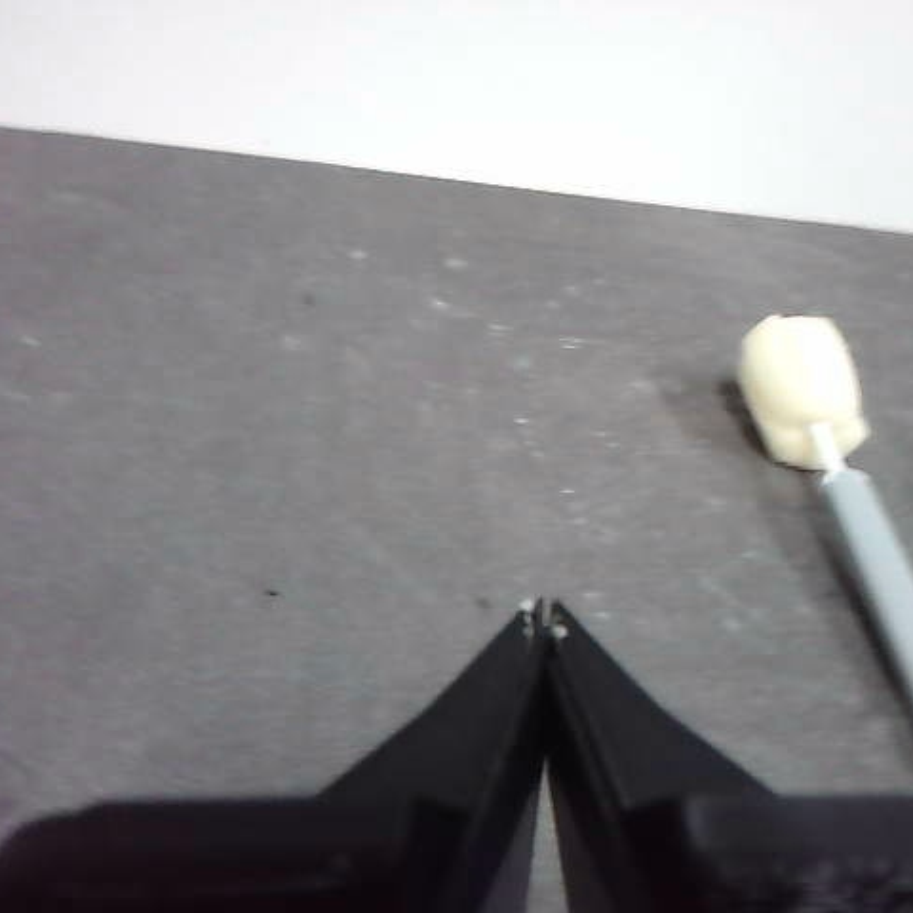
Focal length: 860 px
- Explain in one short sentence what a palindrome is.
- A palindrome is a word or phrase that reads the same forwards and backwards.
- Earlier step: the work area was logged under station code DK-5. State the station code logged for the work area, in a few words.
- Station code DK-5
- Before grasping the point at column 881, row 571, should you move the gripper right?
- yep
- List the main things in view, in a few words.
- black gripper fingers, cream-coloured lump on a grey stick
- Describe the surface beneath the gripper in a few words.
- a dull grey surface with pale specks
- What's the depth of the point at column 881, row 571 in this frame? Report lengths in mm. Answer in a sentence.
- Along the camera's viewing axis, the point at column 881, row 571 is 334 mm out.
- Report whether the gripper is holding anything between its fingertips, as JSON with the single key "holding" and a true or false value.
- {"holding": false}
